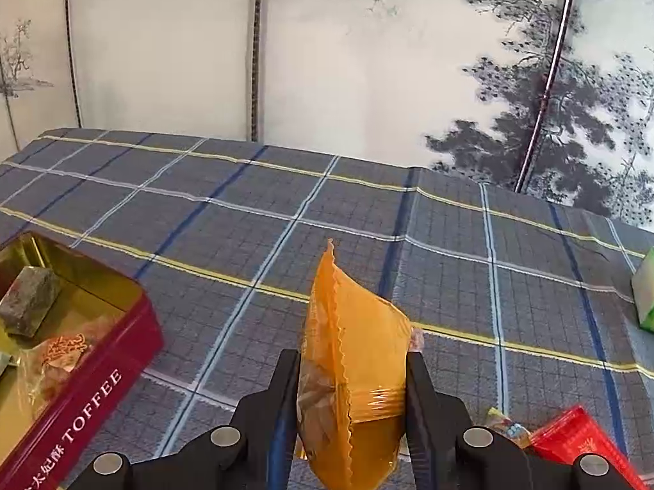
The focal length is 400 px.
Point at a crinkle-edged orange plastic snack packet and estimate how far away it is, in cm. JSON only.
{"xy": [355, 339], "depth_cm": 10.3}
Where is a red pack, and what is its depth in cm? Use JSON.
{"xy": [572, 434], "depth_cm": 21.8}
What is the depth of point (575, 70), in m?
0.508
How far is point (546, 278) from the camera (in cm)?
37.4
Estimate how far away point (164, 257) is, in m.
0.342
